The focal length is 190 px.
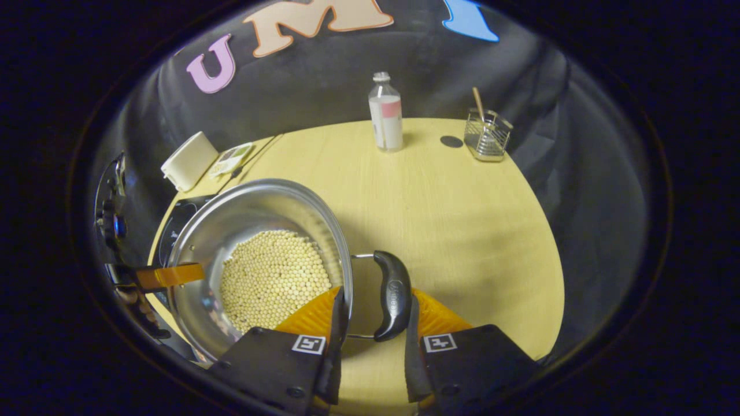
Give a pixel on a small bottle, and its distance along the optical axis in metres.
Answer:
[386, 112], 0.298 metres

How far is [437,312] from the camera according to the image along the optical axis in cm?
9.3

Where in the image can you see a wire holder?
(487,136)

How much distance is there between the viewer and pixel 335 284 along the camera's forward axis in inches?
7.08

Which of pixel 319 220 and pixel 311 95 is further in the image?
pixel 311 95

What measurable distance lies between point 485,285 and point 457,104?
523 millimetres

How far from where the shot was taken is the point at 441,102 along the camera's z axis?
16.37 inches

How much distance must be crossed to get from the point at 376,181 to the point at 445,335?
31.1 centimetres

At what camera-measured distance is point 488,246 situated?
236 mm

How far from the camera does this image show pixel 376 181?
0.34 meters

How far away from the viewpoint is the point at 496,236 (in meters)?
0.24

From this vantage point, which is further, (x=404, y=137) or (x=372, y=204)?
(x=404, y=137)

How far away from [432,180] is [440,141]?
157 millimetres

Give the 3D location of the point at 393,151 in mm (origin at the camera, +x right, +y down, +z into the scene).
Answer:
(50, -154, 384)

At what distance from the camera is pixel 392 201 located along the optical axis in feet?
1.02

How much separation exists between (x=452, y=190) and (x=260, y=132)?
63.4 centimetres

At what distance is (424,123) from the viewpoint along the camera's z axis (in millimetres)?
455

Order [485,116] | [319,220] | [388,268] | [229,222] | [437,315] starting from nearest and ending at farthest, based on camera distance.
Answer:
1. [437,315]
2. [388,268]
3. [319,220]
4. [229,222]
5. [485,116]

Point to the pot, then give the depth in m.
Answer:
(260,202), 0.199 m

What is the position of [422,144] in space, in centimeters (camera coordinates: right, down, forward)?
(12.1, -18.4, 39.7)
